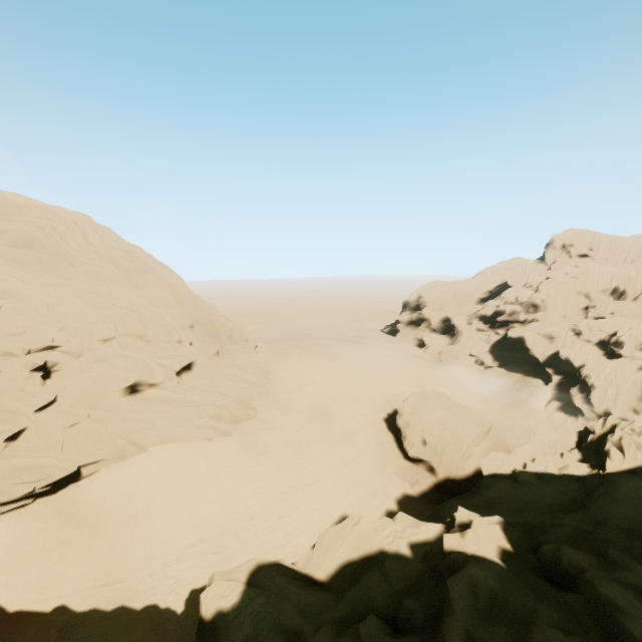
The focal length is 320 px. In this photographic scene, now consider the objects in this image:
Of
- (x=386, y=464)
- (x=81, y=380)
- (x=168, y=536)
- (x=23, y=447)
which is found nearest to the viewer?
(x=23, y=447)

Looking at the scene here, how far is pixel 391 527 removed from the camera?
8.33 m

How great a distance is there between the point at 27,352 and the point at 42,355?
2.44ft

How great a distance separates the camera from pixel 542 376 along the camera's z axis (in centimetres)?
4750

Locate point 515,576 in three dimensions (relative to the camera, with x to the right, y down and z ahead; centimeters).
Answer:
(351, 462, 581)

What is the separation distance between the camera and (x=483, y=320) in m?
65.9

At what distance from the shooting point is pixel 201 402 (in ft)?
88.8

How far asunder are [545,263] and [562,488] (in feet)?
220

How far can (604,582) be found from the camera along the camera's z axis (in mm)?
5770

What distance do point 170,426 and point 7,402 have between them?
9.17 metres

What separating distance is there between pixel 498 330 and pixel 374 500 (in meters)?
50.0

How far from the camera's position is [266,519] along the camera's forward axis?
71.0 ft

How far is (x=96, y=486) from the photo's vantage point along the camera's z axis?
19.2m

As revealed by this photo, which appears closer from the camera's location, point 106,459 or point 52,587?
point 52,587

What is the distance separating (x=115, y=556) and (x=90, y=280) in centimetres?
1969

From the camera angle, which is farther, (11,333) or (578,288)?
(578,288)

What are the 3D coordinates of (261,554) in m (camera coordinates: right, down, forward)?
(-3.63, 14.19, 19.53)

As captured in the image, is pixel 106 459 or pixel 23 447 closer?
pixel 23 447

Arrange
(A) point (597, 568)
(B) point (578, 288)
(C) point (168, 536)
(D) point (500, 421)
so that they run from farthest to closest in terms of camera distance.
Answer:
(B) point (578, 288), (D) point (500, 421), (C) point (168, 536), (A) point (597, 568)

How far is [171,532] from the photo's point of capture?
64.3ft

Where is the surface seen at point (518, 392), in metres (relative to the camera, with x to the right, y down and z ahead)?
(27.27, 9.92, 44.41)

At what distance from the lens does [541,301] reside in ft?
183

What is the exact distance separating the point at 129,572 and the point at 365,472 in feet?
55.0
